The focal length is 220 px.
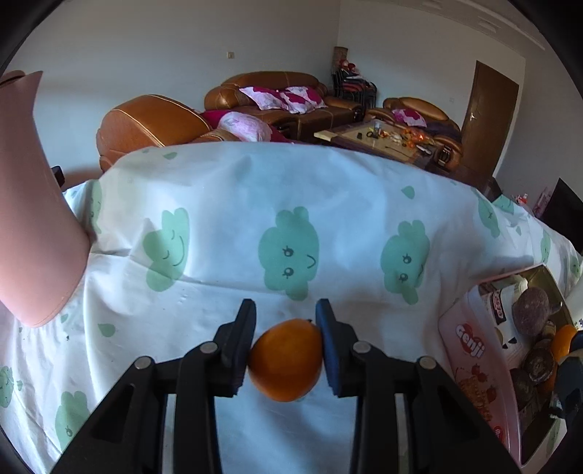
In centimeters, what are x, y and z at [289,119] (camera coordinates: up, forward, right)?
(118.6, 179.0, 3.7)

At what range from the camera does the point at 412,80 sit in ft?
8.358

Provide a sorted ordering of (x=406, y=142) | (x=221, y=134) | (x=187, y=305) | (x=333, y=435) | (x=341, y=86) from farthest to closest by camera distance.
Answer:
1. (x=341, y=86)
2. (x=406, y=142)
3. (x=221, y=134)
4. (x=187, y=305)
5. (x=333, y=435)

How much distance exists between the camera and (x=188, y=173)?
162mm

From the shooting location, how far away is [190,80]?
164.0 centimetres

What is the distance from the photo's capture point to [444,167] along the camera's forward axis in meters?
2.381

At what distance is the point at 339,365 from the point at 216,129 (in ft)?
3.689

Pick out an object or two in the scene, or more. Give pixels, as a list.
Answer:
- tin (470,350)
- pink kettle (29,218)

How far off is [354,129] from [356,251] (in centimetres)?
180.4

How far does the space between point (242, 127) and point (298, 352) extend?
1.156 metres

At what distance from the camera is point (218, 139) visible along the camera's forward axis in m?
0.833

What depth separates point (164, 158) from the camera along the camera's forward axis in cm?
17.0

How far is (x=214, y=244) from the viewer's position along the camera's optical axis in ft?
0.522

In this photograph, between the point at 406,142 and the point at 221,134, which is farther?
the point at 406,142

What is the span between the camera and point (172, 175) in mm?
160

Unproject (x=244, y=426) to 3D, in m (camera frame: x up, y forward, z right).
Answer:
(-0.096, 0.092, -0.022)

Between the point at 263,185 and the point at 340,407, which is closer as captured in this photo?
the point at 340,407

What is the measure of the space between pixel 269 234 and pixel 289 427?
129 mm
